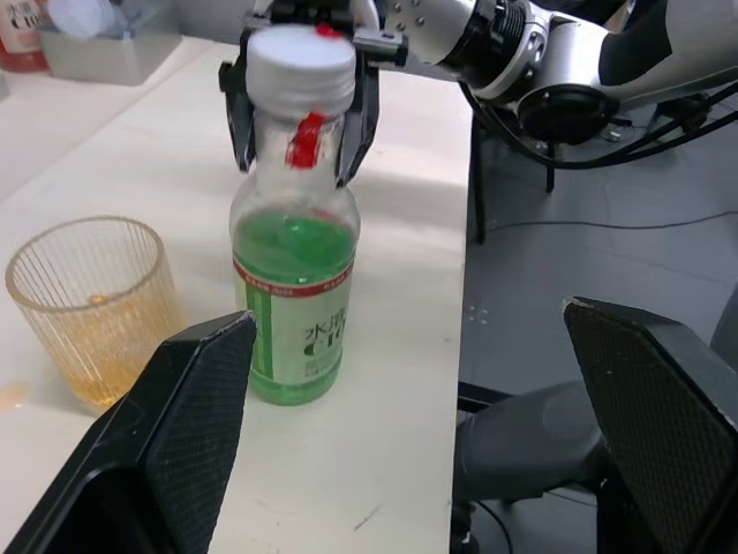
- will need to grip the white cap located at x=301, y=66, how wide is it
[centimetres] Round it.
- About 4 centimetres, judging by the image.
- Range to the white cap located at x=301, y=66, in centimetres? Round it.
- It's about 15 centimetres away.
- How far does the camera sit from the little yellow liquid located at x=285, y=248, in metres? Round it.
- That's 0.19 metres.
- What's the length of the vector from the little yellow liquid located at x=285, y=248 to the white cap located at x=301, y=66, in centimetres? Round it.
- 7 centimetres or so.
